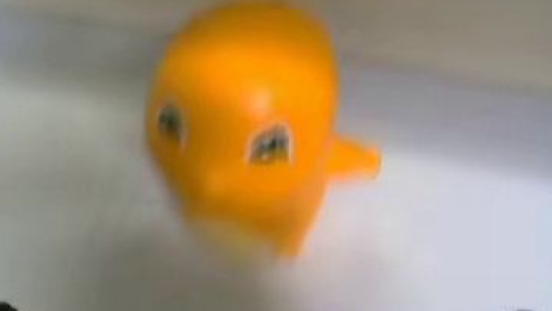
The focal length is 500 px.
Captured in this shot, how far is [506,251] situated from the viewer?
253 mm

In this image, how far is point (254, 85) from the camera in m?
0.18

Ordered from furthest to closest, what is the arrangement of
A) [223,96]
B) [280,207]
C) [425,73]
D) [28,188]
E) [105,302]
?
1. [425,73]
2. [28,188]
3. [105,302]
4. [280,207]
5. [223,96]

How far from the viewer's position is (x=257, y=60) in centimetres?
18.0

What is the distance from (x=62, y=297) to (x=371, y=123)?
189 mm

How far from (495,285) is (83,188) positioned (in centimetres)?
21.3

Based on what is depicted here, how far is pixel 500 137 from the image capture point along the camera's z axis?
0.948 ft

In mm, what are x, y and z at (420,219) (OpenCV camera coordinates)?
(73, 33, 260)

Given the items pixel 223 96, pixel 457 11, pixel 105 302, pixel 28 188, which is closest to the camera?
pixel 223 96

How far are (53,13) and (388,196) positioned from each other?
243 mm

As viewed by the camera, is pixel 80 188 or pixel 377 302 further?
pixel 80 188

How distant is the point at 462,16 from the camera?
0.28 meters

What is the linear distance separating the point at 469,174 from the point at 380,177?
48mm

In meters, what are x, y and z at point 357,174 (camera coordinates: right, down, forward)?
(0.042, 0.010, 0.266)

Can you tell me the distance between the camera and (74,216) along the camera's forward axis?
250 mm

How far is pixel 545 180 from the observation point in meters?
0.28

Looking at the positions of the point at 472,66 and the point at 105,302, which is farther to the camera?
the point at 472,66

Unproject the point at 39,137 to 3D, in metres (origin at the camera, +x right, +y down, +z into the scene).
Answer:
(-0.135, -0.010, 0.274)

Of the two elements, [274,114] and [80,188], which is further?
[80,188]

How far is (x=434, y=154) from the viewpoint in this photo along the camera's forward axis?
0.922ft

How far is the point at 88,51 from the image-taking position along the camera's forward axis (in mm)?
308

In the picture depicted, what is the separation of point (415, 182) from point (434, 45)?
0.288 feet
